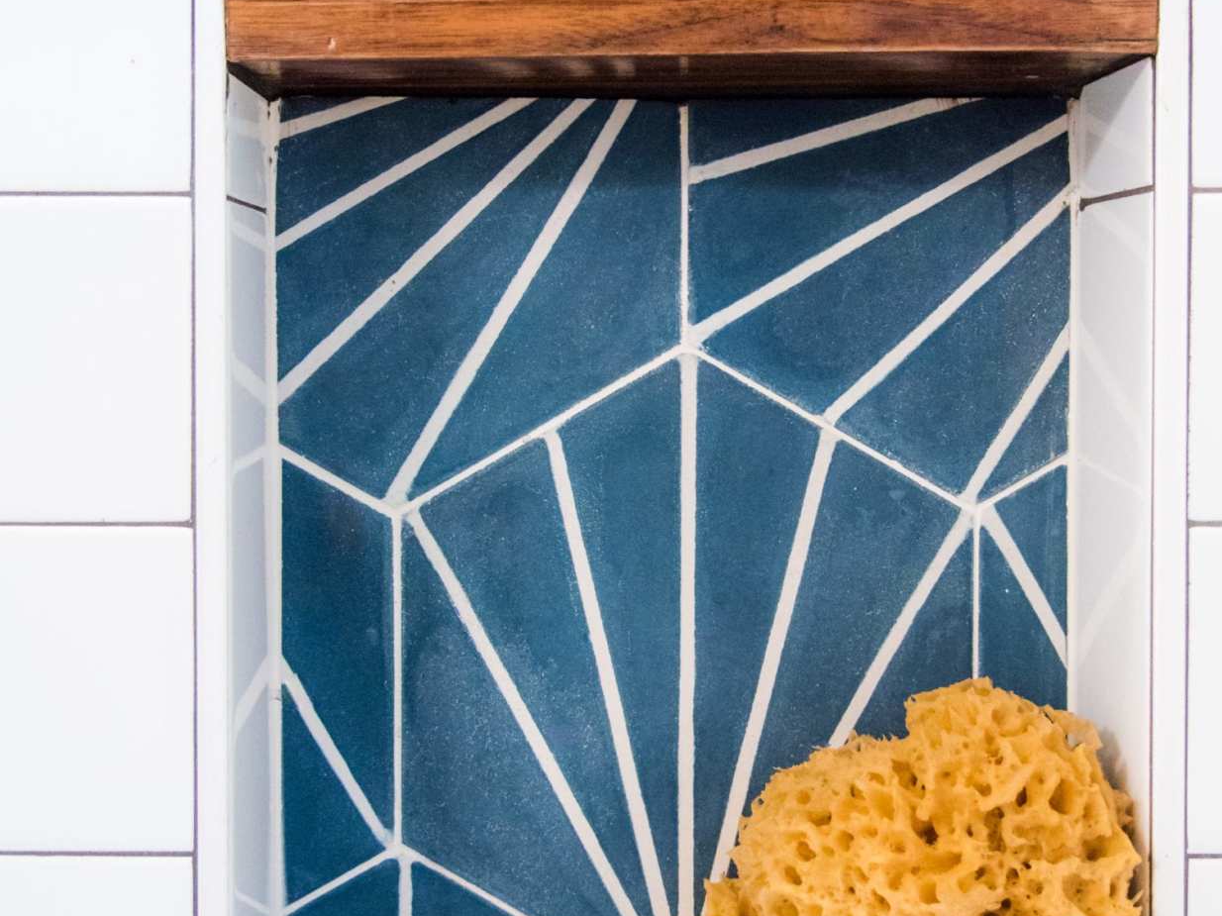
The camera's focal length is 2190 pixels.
(1) what depth is the dark wood shelf edge at
Give it in cm. Format: JSON
Solution: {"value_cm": 68.1}
(2) I want to know how far the natural sea sponge near (932, 908) is from the camera. Give it in cm. Format: JSON
Solution: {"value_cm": 66.3}
